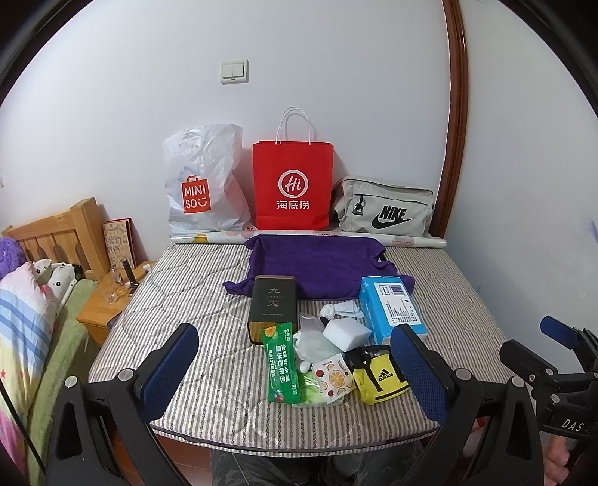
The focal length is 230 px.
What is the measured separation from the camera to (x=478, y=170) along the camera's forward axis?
570 mm

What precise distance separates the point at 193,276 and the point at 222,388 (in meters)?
0.306

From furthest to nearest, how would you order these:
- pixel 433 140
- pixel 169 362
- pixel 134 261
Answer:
1. pixel 134 261
2. pixel 433 140
3. pixel 169 362

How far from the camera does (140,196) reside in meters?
0.723

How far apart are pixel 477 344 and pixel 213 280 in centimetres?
62.7

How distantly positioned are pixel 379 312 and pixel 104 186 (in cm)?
106.1

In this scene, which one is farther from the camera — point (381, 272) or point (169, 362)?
point (381, 272)

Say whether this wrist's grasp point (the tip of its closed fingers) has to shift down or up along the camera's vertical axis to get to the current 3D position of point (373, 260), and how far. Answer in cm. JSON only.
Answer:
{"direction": "up", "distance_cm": 3.3}

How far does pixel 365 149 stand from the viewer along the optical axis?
0.697 metres

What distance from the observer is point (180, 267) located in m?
0.554

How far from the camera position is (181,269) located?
1.788 feet

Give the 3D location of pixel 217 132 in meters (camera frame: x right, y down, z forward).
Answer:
(-0.211, -0.345, 0.526)

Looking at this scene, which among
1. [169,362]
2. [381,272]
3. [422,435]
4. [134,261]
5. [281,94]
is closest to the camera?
[169,362]

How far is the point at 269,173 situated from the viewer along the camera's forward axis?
61.9 cm

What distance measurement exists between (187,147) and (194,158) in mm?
42

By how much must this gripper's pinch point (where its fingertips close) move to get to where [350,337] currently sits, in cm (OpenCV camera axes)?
(8.4, 8.2, 19.8)

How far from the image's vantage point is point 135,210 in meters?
0.749

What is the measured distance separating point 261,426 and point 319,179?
0.610m

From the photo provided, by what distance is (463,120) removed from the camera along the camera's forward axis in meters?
0.562

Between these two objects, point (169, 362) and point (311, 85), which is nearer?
point (169, 362)

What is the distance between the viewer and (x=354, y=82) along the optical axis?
565mm

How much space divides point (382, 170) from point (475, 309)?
556 mm

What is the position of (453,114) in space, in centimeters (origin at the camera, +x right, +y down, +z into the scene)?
(59.7, -55.1, 58.2)

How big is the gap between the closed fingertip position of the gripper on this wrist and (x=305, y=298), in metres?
0.350

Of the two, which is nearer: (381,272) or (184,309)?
(184,309)

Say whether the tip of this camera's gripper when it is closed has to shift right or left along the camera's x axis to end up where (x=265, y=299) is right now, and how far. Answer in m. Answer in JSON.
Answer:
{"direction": "left", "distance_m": 0.051}

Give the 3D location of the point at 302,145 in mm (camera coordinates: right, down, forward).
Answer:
(21, -316, 580)
